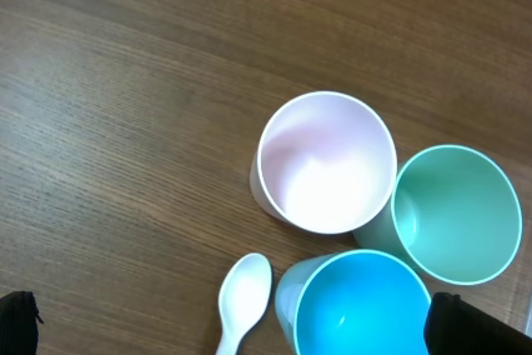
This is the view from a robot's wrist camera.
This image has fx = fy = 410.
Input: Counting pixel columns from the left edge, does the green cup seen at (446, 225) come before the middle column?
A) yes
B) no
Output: B
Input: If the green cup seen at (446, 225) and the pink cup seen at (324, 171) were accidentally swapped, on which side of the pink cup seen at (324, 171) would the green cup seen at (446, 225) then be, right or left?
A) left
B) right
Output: A
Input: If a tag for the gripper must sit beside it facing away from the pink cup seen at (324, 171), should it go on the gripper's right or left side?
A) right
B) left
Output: B
